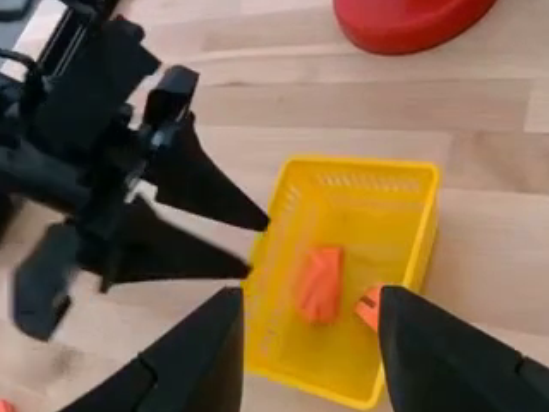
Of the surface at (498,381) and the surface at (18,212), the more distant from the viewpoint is the surface at (18,212).
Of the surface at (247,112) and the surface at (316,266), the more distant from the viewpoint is the surface at (247,112).
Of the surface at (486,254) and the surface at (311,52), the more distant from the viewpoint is the surface at (311,52).
